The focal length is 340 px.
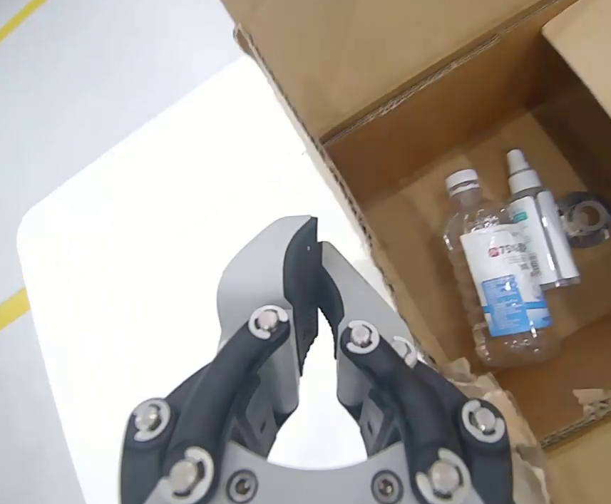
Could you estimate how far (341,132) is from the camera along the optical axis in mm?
246

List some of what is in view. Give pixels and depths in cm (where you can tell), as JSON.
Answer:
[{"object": "spray bottle", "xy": [539, 224], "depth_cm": 30.0}, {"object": "clear bottle", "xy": [500, 286]}, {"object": "metal ring", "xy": [584, 218]}]

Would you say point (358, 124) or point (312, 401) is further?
point (312, 401)

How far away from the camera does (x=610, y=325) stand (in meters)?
0.273

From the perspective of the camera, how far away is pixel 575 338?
0.287 metres

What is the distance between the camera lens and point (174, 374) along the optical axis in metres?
0.428

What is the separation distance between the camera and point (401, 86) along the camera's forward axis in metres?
0.232

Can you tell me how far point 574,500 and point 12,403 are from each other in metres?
1.754

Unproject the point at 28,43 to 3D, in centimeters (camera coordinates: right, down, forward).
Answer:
(-136.6, -102.4, 160.3)

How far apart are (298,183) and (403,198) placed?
5.04 inches

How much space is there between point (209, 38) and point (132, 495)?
154.0cm

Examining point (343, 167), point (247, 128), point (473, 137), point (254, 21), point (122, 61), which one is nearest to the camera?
point (254, 21)

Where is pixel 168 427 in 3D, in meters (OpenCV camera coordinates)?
(-0.029, 0.037, 0.072)

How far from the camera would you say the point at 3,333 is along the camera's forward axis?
134.7 cm

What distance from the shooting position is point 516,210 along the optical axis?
314 millimetres

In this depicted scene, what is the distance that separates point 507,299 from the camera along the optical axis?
10.81 inches

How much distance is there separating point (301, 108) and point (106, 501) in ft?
1.744

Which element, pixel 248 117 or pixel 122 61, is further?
pixel 122 61
